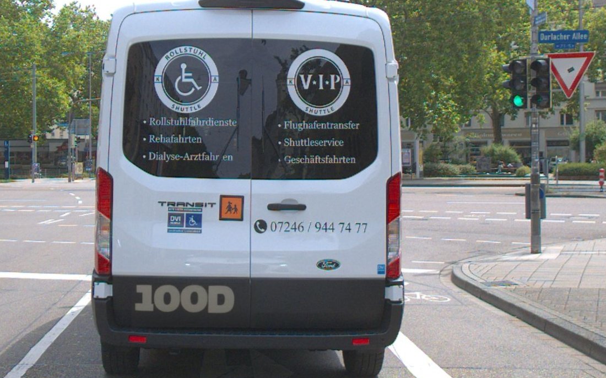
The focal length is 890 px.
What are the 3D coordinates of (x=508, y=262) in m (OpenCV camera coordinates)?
(2.92, 1.00, 13.02)

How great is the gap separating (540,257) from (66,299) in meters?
7.64

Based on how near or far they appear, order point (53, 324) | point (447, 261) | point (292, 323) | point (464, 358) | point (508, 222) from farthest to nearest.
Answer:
point (508, 222) > point (447, 261) > point (53, 324) > point (464, 358) > point (292, 323)

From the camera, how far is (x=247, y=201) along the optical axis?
525 centimetres

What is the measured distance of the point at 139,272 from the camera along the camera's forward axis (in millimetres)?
5199

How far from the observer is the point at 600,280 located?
1072 centimetres

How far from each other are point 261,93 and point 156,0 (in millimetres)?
842

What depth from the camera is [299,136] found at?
5.38 metres

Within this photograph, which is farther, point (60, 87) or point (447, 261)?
point (60, 87)

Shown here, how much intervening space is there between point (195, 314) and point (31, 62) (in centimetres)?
7246

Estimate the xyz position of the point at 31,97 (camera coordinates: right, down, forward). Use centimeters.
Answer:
(-2289, -731, 7342)

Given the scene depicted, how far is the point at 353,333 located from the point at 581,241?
12914 millimetres

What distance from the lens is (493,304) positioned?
32.6 feet

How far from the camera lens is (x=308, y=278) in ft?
17.3

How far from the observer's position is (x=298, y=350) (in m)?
5.18

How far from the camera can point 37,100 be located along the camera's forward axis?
7377 cm

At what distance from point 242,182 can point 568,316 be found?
4.42 meters

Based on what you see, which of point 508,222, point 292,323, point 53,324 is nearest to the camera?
point 292,323

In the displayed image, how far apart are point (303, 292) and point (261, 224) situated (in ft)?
1.48

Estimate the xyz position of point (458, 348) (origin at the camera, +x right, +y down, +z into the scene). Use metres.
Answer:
(1.28, 1.26, 7.58)

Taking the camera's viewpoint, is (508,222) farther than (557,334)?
Yes

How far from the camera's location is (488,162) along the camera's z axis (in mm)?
73601

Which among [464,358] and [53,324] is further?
[53,324]
